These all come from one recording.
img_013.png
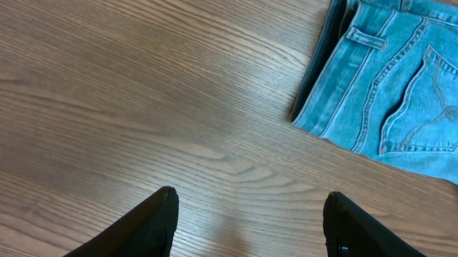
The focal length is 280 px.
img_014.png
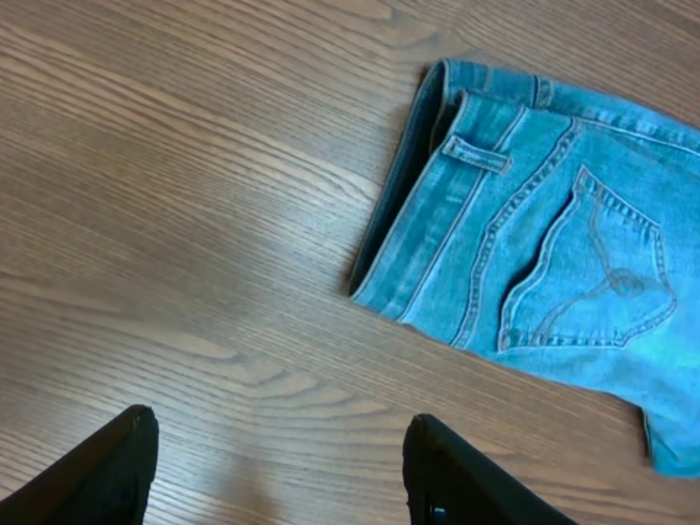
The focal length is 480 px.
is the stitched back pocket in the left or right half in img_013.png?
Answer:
right
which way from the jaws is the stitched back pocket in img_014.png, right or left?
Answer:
right
